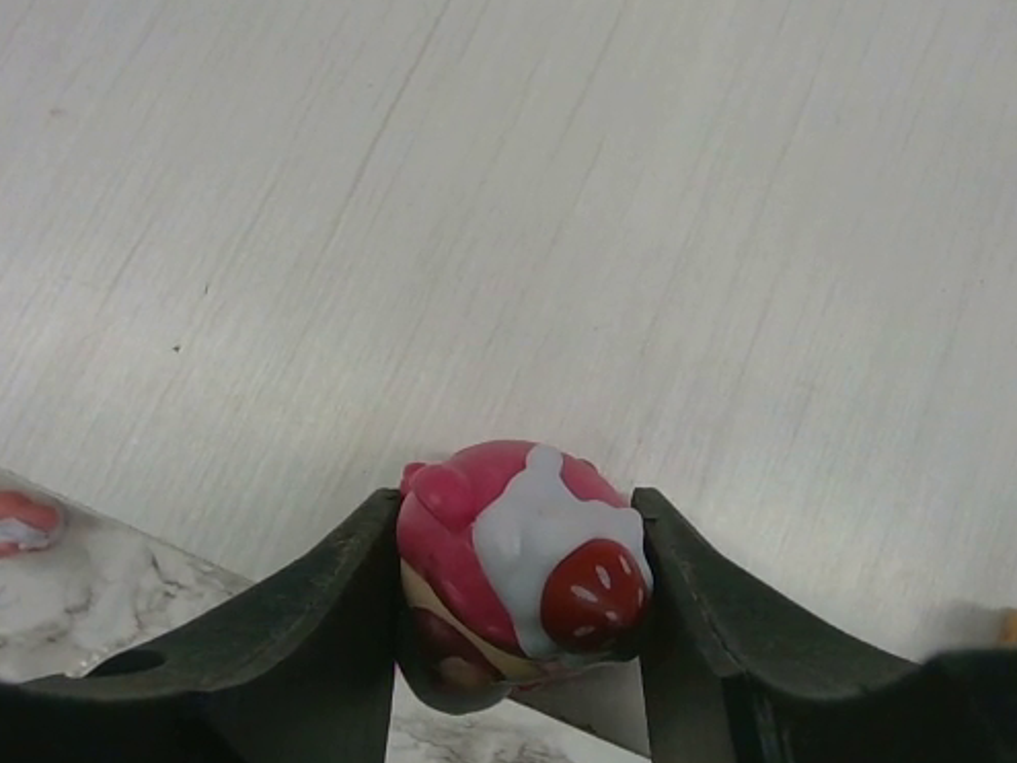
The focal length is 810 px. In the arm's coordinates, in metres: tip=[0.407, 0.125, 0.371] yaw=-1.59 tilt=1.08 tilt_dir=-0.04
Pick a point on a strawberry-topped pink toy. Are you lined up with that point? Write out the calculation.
Strawberry-topped pink toy: pixel (529, 580)
Where the gripper would land if it went straight down: (521, 505)
Offset right in the picture ≈ 0.001 m
Offset up in the picture ≈ -0.013 m
Picture right, in the arm's axes = (cos(yaw), sin(yaw)) = (cos(-1.59), sin(-1.59)) = (-0.019, -1.000)
Picture up, in the arm's axes = (-sin(yaw), cos(yaw)) = (1.000, -0.019)
Move = offset right × picture right + offset up × picture up = 0.001 × (-0.019, -1.000) + (-0.013) × (1.000, -0.019) = (-0.013, -0.001) m
Goal = tip + move = (0.407, 0.125) + (-0.013, -0.001) = (0.394, 0.124) m
Distance to move = √((-0.013)² + (-0.001)²) = 0.013 m
Lined up (within 0.02 m)? 0.013 < 0.02, so yes
